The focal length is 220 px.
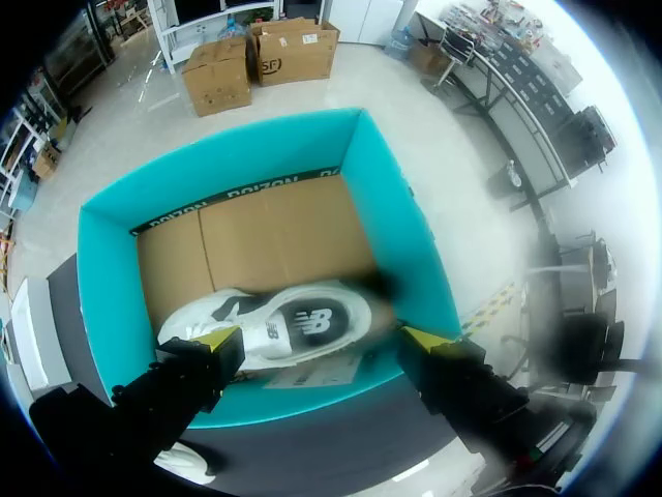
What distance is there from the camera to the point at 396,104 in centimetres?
148.9

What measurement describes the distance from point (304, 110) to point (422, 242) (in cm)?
153.3

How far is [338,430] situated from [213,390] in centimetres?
33.2

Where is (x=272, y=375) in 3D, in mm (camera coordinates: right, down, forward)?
(-72, 173, 264)

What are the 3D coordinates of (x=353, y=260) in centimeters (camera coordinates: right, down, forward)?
(4.5, 1.4, 34.0)

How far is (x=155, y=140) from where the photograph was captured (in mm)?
1131

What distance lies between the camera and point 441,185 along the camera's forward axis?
53.53 inches

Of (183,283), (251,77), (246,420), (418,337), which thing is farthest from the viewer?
(251,77)

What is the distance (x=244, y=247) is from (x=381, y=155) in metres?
0.235

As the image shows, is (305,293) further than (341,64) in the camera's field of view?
No

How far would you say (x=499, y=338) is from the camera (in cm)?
120.3

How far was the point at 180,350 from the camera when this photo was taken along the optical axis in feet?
0.203

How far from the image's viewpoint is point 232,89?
3.528ft

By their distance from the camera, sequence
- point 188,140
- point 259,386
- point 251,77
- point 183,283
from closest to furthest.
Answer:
point 259,386, point 183,283, point 188,140, point 251,77

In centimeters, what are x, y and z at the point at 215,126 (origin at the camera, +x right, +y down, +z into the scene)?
(-76.2, -87.1, 121.5)

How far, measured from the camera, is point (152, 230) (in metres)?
0.299

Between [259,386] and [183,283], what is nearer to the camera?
[259,386]

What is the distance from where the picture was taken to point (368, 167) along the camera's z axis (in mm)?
269

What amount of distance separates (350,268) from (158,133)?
71.79 inches

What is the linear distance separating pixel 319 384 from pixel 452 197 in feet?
5.193

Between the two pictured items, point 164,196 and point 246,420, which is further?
point 164,196

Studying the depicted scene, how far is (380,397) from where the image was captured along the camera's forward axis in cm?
30.0

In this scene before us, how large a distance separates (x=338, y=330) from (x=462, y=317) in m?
1.344
